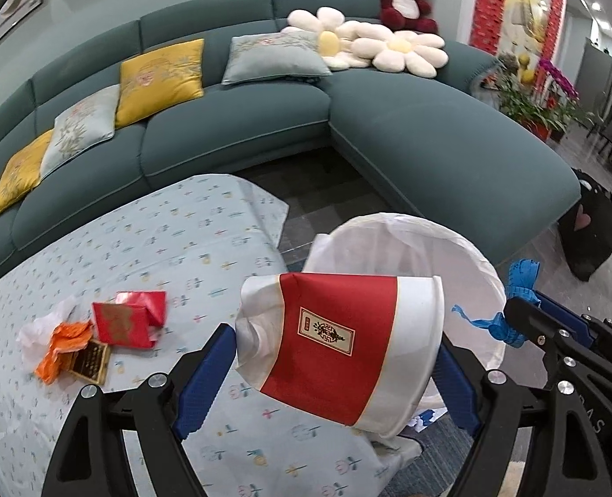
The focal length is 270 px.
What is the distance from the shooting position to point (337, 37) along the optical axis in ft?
3.620

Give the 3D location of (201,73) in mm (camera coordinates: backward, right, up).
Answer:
(-920, -462, 745)

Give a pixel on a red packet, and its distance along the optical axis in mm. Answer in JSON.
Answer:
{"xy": [125, 322], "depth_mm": 253}

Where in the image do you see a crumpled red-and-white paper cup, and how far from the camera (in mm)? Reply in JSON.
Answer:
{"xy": [339, 351], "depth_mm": 103}

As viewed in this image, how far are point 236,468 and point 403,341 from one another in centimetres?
22.3

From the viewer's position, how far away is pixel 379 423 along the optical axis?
9.8cm

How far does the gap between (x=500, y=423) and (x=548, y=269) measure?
1230mm

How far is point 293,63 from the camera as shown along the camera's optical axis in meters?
0.875

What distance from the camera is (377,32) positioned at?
3.445 ft

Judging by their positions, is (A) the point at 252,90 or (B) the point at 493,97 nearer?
(A) the point at 252,90

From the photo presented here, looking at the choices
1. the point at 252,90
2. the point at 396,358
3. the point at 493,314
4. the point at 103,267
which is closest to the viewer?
the point at 396,358

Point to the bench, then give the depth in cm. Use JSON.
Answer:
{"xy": [156, 246], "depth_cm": 37.2}

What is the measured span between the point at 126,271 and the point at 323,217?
77.1 cm

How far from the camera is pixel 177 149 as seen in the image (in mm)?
763

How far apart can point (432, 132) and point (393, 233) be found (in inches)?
18.57

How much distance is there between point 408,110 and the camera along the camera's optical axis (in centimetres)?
71.9

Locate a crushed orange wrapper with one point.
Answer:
(62,351)

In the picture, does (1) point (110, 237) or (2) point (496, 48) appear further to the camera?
(2) point (496, 48)

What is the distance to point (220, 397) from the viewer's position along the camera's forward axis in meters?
0.235

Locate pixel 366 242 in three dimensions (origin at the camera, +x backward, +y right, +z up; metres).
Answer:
(-0.362, 0.083, 0.008)

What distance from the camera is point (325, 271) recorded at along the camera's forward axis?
330mm

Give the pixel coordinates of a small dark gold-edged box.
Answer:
[88, 360]
